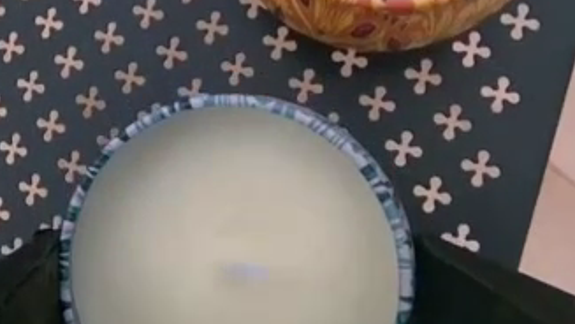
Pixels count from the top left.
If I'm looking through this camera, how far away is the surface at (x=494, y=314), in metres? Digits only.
0.084
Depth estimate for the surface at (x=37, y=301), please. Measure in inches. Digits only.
3.2
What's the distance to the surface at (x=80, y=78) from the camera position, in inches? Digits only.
5.1
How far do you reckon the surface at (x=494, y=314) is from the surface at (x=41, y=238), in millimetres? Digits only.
72
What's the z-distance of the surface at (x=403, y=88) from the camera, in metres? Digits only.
0.130
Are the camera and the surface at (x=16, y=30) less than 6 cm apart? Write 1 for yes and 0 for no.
0
